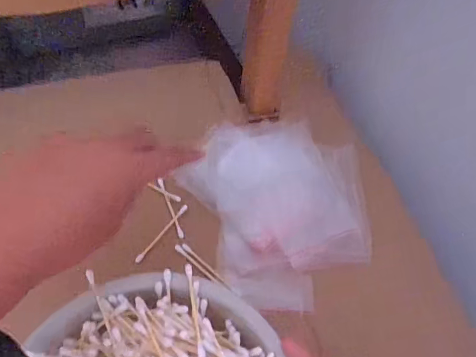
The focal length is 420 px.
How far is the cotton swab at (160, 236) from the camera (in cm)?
38.7
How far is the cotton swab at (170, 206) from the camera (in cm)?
40.3
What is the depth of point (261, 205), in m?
0.39
